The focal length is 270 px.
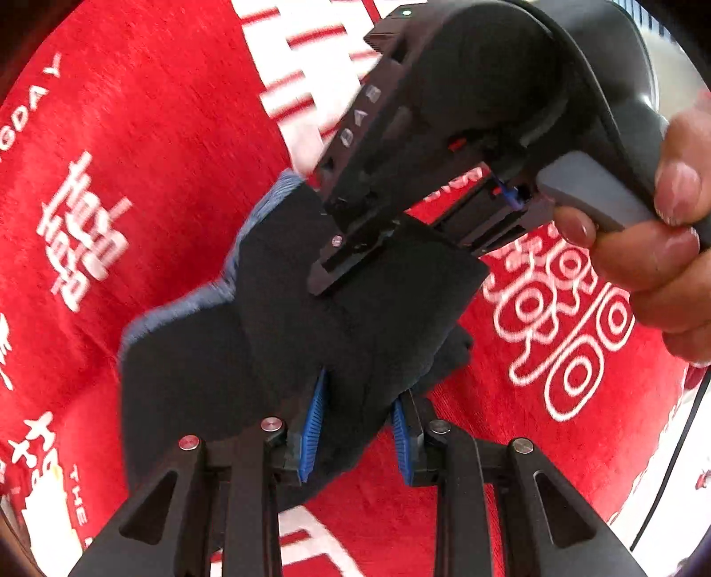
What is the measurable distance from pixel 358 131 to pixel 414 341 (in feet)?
0.27

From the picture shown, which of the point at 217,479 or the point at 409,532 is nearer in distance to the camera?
the point at 217,479

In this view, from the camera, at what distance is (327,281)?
0.444ft

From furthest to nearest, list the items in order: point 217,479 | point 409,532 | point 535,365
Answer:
point 535,365, point 409,532, point 217,479

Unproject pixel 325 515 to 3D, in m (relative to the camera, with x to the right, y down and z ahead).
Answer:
(-0.022, 0.144, 0.144)

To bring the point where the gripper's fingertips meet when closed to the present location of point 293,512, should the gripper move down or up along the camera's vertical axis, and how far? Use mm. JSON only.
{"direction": "down", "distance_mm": 113}

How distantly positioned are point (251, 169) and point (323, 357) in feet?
0.76

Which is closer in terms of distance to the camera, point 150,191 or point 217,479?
point 217,479

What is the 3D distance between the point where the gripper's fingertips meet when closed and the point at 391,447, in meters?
0.07

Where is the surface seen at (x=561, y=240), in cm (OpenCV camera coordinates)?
(21.1, -6.4, 22.3)

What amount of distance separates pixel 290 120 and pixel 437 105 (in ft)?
0.81

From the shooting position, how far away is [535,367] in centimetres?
16.8

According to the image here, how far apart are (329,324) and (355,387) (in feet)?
0.11

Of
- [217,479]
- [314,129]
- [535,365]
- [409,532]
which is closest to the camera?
[217,479]

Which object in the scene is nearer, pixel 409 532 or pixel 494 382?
pixel 409 532

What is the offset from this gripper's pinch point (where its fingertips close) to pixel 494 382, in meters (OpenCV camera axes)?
(0.096, 0.022, 0.039)

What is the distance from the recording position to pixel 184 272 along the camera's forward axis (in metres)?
0.28

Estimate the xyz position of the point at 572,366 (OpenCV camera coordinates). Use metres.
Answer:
(0.165, 0.049, 0.159)

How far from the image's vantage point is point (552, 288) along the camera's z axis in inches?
7.81

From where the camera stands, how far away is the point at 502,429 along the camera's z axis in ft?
0.49

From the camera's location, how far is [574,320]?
178mm

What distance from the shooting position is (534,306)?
0.19m

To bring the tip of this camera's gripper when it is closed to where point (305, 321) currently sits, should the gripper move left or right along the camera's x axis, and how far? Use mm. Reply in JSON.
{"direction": "left", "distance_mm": 27}

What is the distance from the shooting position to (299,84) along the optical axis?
0.23 metres

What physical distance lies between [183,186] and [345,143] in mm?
238

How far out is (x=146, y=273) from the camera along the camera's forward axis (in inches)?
10.01
